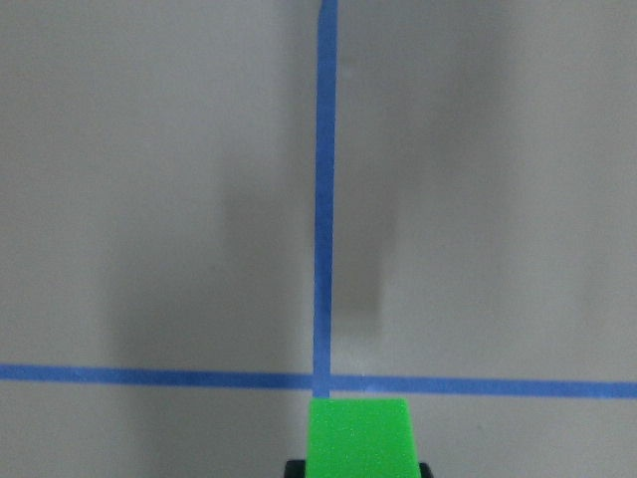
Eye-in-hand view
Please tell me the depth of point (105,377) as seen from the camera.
Maybe 27.3 centimetres.

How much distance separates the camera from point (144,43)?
That's 24.0 centimetres.

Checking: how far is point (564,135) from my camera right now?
It's 24.3 centimetres away.

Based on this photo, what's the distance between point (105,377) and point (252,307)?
About 9.9 centimetres, straight-line.

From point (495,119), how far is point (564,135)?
It's about 3.8 centimetres.

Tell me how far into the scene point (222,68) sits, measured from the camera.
It's roughly 24.1 centimetres from the lens.

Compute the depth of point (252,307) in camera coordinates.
26.3 centimetres or so.

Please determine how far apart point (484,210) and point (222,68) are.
Estimated: 15.9 centimetres.

